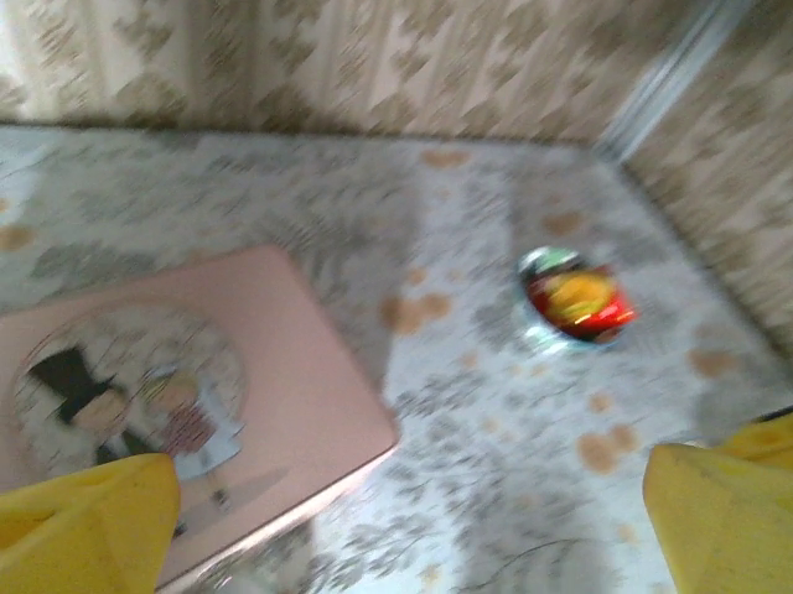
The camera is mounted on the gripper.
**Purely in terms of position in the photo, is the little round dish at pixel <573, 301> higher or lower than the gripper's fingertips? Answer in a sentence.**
In the photo, the little round dish at pixel <573, 301> appears higher than the gripper's fingertips.

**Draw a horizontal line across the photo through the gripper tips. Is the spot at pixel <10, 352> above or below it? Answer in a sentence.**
The spot at pixel <10, 352> appears above the gripper tips in the photo.

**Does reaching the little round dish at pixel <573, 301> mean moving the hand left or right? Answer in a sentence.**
For the little round dish at pixel <573, 301>, it's right.

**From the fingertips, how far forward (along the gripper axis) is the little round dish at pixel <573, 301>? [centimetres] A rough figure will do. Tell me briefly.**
36 cm along the approach axis.

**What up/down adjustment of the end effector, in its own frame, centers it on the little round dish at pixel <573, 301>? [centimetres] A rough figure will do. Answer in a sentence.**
The gripper's vertical error to the little round dish at pixel <573, 301>, expressed in its own frame, is 14 cm down.

